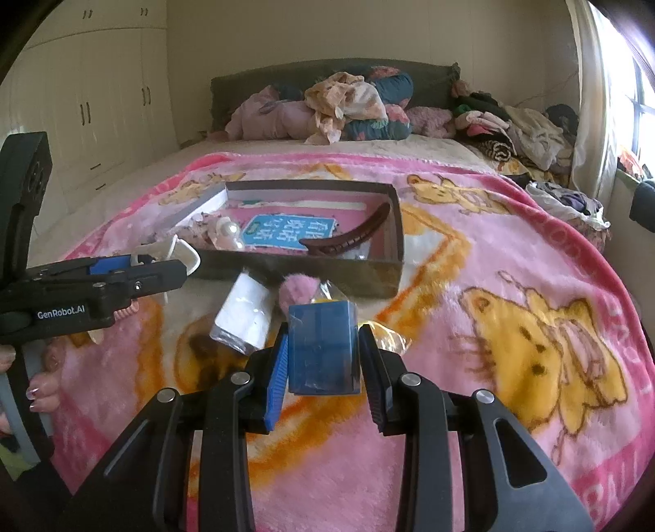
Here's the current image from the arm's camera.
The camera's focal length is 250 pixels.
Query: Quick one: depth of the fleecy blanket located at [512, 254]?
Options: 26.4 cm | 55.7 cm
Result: 26.4 cm
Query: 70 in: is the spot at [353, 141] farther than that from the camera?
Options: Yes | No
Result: No
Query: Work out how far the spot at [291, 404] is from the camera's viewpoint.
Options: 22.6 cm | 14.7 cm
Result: 14.7 cm
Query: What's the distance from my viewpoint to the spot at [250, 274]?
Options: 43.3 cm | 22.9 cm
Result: 22.9 cm
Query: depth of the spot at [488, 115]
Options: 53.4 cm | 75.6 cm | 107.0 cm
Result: 107.0 cm
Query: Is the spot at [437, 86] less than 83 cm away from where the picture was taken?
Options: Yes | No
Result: No
